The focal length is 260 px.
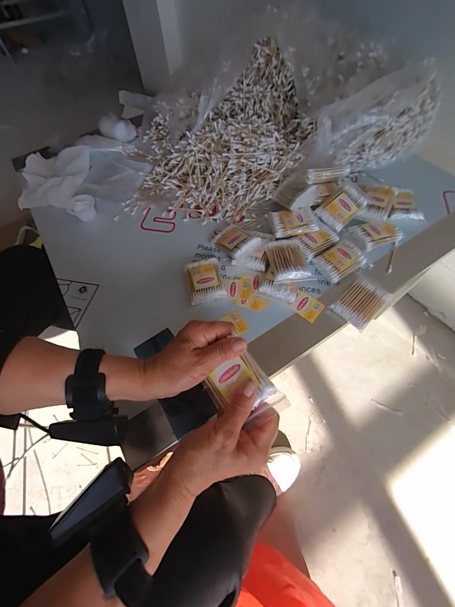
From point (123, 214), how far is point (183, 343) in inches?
14.99

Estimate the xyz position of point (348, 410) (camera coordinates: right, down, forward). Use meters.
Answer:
(0.352, 0.311, 0.753)

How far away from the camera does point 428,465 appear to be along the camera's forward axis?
27.79 inches

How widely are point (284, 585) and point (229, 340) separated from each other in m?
0.518

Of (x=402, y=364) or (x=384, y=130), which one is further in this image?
(x=402, y=364)

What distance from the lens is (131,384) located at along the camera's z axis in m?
0.259

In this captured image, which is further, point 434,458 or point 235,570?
point 434,458

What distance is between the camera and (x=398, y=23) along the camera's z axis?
54.6cm

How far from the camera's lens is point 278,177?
49.6 cm

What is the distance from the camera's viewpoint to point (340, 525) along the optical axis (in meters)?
0.630

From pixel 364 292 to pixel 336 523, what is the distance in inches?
23.90

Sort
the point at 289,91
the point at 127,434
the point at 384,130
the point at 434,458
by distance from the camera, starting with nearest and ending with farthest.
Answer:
the point at 127,434 < the point at 384,130 < the point at 289,91 < the point at 434,458

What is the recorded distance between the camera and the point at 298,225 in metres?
0.444

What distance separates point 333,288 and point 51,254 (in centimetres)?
55.1

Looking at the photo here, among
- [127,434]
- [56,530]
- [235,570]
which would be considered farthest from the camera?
[127,434]

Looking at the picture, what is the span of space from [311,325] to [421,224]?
29.8 cm

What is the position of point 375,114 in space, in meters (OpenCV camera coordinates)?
(0.269, -0.341, 0.467)

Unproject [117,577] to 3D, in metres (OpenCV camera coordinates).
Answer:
(-0.084, 0.208, 0.197)

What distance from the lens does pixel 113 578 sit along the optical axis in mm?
196

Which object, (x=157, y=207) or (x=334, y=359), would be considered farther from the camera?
(x=334, y=359)

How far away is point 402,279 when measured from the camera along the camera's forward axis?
42.6cm

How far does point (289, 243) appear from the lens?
16.83 inches

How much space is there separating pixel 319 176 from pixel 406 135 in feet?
0.671
